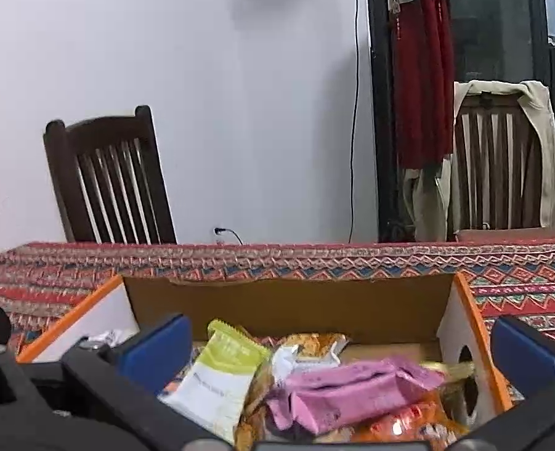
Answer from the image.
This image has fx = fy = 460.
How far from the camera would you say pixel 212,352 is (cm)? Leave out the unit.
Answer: 32.3
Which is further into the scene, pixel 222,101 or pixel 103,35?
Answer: pixel 222,101
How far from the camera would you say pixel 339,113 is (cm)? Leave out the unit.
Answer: 187.5
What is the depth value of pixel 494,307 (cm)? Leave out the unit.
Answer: 43.5
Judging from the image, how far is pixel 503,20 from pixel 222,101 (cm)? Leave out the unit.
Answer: 126.9
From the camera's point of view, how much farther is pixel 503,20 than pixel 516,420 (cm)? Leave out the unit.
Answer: 162.3
